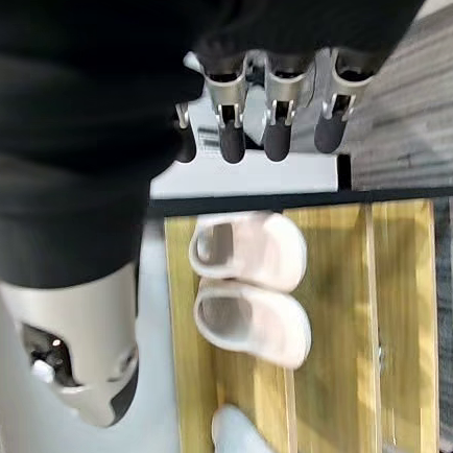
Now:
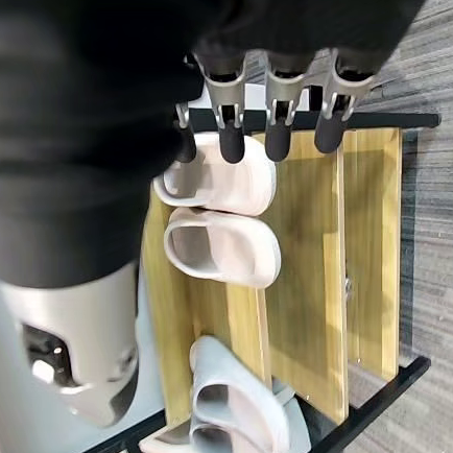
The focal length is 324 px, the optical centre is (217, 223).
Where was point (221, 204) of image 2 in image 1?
[252, 276]
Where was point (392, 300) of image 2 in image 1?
[431, 375]
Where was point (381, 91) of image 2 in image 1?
[408, 160]
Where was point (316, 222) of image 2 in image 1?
[347, 290]
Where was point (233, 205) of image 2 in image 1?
[263, 278]
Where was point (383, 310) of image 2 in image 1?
[421, 386]
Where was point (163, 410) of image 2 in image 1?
out of view
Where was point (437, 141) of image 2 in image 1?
out of view
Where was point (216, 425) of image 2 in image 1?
out of view
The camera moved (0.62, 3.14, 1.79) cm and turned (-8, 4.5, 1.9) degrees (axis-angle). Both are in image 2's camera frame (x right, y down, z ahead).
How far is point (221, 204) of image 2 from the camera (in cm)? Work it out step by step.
Match in image 1: (252, 276)
Lens distortion: small
Without the rotation = (252, 276) rotated by (8, -4.5, -1.9) degrees = (227, 229)
Shift in y = 229 - 204 = 25 px
Pixels from centre = 229 - 223 = 6 px
Depth = (focal length * move down - pixels from centre * move ahead) / shift = (324 * 3.14 - 6 * 1.79) / 25 = (1017.36 - 10.74) / 25 = 1006.62 / 25 = 40.3 cm
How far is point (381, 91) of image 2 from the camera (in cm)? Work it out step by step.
Match in image 1: (408, 160)
Lens distortion: small
Without the rotation = (408, 160) rotated by (8, -4.5, -1.9) degrees = (379, 109)
Shift in y = 109 - 91 = 18 px
Pixels from centre = 109 - 223 = -114 px
Depth = (focal length * move down - pixels from centre * move ahead) / shift = (324 * 3.14 - (-114) * 1.79) / 18 = (1017.36 - (-204.06)) / 18 = 1221.42 / 18 = 67.9 cm
